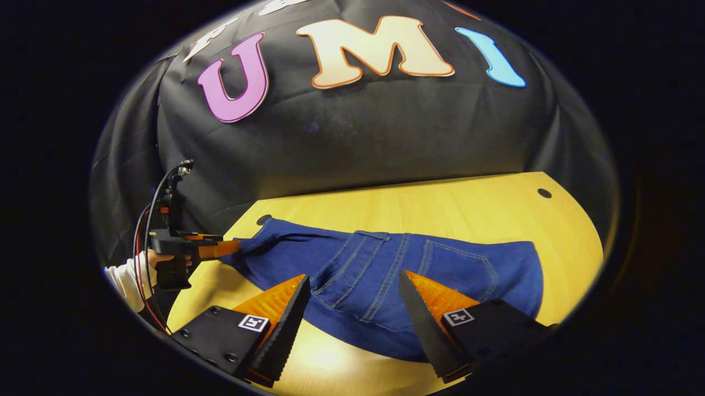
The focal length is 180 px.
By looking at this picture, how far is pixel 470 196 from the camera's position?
1.287ft

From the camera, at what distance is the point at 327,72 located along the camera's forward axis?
12.61 inches

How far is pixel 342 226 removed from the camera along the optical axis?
0.406 m

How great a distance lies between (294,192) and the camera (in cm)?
56.5

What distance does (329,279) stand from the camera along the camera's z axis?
9.48 inches

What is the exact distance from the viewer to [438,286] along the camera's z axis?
109mm

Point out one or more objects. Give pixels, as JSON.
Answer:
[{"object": "white sleeve", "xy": [124, 280]}, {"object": "tabletop", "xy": [544, 193]}]

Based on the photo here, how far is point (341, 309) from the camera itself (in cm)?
19.6

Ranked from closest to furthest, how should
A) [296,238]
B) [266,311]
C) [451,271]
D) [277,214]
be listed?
[266,311]
[451,271]
[296,238]
[277,214]

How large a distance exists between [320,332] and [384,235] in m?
0.207

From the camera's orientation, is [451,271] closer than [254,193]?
Yes

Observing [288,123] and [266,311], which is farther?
[288,123]

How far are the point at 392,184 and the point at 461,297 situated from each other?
461 millimetres

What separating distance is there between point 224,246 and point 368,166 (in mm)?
425

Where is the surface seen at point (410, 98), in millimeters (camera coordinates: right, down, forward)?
(140, -289, 347)

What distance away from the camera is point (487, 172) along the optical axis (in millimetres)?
441

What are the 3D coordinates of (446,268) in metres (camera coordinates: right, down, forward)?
(0.134, 0.107, 0.210)

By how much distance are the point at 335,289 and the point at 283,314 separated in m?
0.160
